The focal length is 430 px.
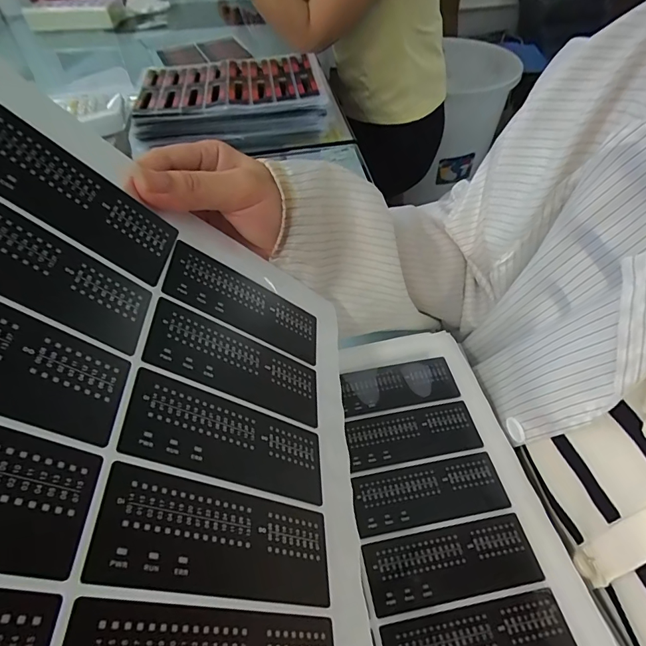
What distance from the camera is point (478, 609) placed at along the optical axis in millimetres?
225

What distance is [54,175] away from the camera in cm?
17.5

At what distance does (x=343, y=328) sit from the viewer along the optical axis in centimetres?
31.7

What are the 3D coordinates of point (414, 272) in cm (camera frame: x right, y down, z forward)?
(7.1, -4.0, 33.8)

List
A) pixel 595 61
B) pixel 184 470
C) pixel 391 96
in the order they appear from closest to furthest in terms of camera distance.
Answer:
pixel 184 470 → pixel 595 61 → pixel 391 96

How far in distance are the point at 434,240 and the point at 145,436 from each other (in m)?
0.282

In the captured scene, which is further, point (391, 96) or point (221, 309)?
point (391, 96)

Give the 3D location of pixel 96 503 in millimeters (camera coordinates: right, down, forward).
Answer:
(-70, 55, 133)

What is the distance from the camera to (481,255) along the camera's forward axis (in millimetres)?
341

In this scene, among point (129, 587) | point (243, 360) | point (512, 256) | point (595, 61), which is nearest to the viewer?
point (129, 587)

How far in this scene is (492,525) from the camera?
251 millimetres

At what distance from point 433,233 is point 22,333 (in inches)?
11.98

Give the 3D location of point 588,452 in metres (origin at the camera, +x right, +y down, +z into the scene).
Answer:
(0.145, 0.071, 0.236)

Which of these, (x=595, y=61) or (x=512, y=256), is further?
(x=512, y=256)

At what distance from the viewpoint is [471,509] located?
25.8 centimetres

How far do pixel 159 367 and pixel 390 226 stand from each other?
0.592 feet

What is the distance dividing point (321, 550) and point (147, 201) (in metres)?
0.177

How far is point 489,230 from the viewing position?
12.30 inches

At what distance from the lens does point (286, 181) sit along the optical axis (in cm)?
24.9

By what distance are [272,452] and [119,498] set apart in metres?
0.069

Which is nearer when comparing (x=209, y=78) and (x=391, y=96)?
(x=209, y=78)

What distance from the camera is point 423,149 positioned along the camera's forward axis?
1.047 meters
